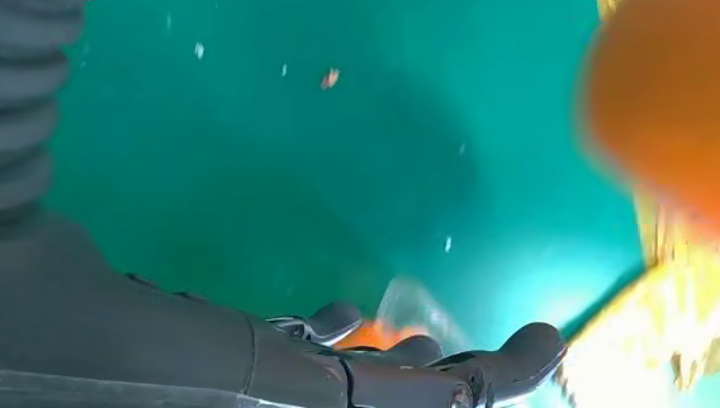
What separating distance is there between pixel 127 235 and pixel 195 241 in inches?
1.06

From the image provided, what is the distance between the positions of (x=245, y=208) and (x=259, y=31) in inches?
3.00

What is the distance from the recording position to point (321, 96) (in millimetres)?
240

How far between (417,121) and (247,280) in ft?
0.364

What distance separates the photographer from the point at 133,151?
8.66 inches

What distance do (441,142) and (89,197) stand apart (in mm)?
157

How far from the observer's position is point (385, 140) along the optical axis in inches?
10.29

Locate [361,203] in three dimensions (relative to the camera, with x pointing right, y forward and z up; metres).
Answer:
(0.002, 0.272, 0.000)

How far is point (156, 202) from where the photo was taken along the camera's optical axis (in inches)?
9.12

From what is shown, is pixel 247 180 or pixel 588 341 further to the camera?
pixel 588 341

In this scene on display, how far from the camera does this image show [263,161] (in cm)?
24.2

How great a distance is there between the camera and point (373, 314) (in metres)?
0.305

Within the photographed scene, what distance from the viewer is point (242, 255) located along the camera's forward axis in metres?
0.258

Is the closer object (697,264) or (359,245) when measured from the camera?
(359,245)

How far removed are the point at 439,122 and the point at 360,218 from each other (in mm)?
62

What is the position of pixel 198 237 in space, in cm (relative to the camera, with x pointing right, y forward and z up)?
(-6.9, 24.5, -1.5)

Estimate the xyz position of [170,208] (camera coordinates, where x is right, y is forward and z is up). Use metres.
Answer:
(-0.077, 0.235, -0.002)

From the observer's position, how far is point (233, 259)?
257mm

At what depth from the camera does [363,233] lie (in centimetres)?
27.9

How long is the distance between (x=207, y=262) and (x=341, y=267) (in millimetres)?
66

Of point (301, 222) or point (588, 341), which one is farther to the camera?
point (588, 341)
